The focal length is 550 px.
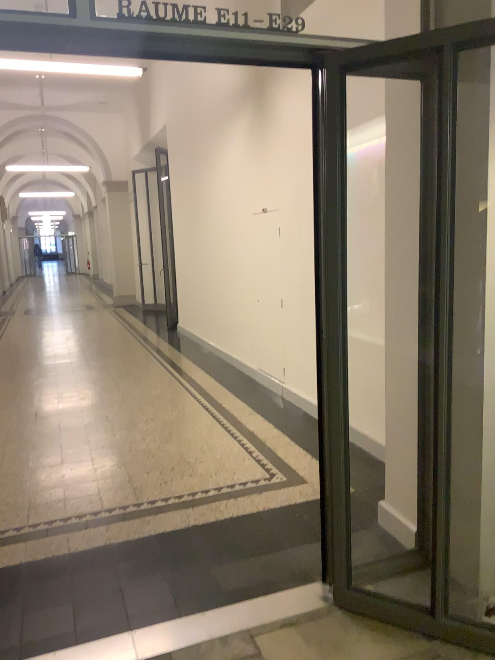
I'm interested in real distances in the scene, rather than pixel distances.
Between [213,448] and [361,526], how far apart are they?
4.76 ft

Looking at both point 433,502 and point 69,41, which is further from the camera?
point 433,502

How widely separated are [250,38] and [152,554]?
2.26 meters

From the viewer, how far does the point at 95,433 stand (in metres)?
4.34

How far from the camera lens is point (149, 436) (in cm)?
426

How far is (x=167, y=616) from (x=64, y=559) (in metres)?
0.69

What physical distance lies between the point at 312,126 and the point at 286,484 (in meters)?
2.16

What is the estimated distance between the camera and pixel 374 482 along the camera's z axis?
2990 mm

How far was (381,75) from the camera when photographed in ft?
6.66

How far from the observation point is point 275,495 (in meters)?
3.20

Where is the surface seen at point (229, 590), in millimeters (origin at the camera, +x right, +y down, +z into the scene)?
(-72, 1132, 2318)

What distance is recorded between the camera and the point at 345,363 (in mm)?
2123

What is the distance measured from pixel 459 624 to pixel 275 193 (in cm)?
365

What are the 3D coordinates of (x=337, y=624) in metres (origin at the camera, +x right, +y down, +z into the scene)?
(0.36, 1.18, 2.15)

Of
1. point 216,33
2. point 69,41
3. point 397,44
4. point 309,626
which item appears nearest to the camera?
point 69,41

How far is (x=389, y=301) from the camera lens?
193cm

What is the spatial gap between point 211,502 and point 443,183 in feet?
7.06

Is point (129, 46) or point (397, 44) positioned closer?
point (129, 46)

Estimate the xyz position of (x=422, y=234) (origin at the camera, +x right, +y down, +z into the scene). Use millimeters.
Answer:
(596, -298, 1851)

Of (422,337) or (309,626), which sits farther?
(309,626)

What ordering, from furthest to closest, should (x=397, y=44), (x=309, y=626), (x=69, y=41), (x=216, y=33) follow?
1. (x=309, y=626)
2. (x=397, y=44)
3. (x=216, y=33)
4. (x=69, y=41)

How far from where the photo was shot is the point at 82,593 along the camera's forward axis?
2342 millimetres

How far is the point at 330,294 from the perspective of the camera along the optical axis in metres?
2.04
